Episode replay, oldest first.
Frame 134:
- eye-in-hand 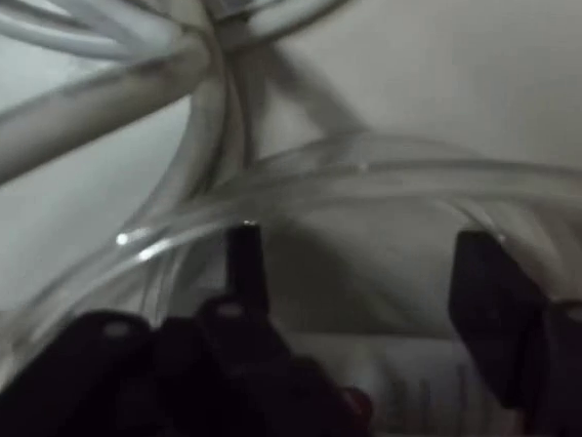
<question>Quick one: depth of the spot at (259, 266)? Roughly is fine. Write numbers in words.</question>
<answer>Fifteen centimetres.</answer>
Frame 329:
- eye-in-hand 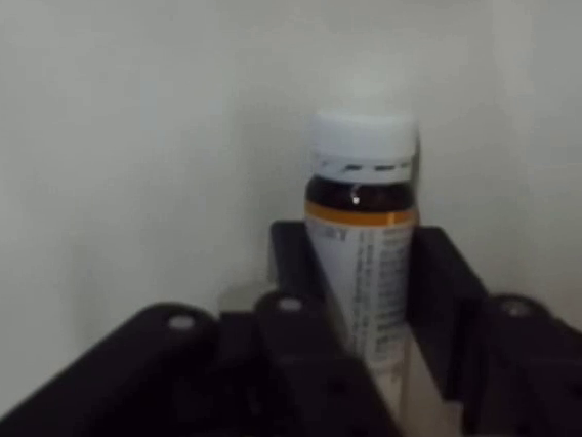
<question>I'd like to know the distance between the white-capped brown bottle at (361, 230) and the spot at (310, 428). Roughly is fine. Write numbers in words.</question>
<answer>Eight centimetres.</answer>
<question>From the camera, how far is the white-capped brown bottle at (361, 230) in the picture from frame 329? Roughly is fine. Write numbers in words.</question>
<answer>Sixteen centimetres.</answer>
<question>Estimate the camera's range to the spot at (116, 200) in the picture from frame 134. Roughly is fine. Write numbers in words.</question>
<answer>Eighteen centimetres.</answer>
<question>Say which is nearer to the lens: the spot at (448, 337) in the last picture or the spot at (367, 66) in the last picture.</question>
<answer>The spot at (448, 337) in the last picture.</answer>
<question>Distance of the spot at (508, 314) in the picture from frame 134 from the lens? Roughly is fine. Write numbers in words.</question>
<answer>Fourteen centimetres.</answer>
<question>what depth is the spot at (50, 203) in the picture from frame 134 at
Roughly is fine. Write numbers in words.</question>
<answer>Eighteen centimetres.</answer>
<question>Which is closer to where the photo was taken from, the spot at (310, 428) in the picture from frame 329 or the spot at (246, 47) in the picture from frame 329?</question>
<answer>The spot at (310, 428) in the picture from frame 329.</answer>
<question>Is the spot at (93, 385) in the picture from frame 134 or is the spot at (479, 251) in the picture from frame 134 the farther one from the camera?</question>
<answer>The spot at (479, 251) in the picture from frame 134.</answer>
